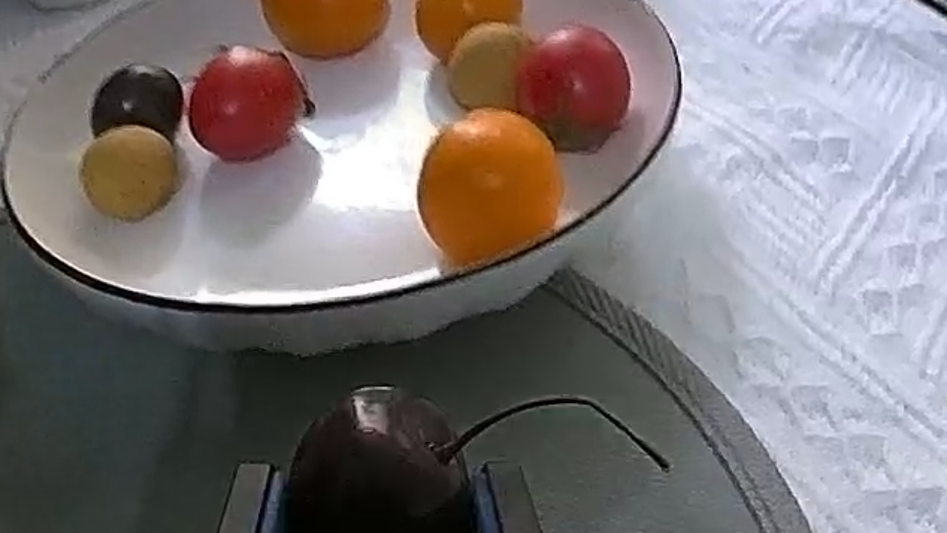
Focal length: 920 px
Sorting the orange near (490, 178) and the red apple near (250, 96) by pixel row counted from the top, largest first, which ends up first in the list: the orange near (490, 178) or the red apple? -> the orange
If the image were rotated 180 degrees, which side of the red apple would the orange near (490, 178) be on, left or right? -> left
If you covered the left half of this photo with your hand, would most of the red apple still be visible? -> no
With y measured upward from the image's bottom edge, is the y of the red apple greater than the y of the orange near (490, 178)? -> yes
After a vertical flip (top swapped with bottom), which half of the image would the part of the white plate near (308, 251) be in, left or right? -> left
